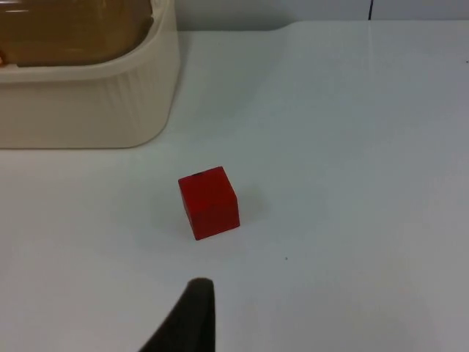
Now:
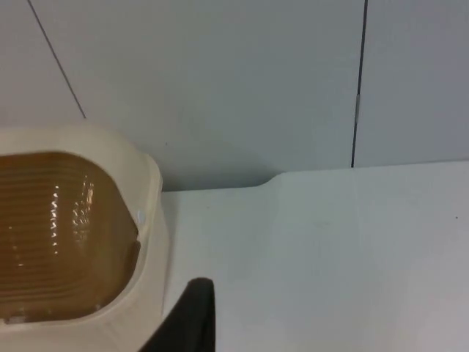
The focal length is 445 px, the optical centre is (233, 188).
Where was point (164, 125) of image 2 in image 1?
out of view
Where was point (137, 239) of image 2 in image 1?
[151, 16]
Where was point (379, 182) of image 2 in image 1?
[394, 34]
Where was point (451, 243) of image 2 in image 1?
[458, 81]
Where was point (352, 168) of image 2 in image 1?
[369, 20]
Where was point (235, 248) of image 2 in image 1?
[244, 75]
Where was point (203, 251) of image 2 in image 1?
[212, 76]
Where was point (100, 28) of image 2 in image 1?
out of view
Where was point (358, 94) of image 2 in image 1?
out of view
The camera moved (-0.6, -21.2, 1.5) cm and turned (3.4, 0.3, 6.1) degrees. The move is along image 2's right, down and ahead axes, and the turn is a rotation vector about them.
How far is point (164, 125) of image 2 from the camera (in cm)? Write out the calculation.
Match in image 1: out of view, so can't triangulate
Depth: about 66.7 cm
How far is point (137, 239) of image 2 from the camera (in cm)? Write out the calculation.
Match in image 1: (151, 16)
Lens distortion: small
With the camera's turn undone = (151, 16) rotated by (-3.4, -0.3, -6.1) degrees = (134, 55)
Disparity in y = 55 - 239 = -184 px
Pixels from centre = 55 - 188 = -133 px
Depth = (focal length * move down - pixels from centre * move ahead) / disparity = (445 * (-21.2) - (-133) * 1.5) / (-184) = (-9434 - (-199.5)) / (-184) = -9234.5 / (-184) = 50.2 cm
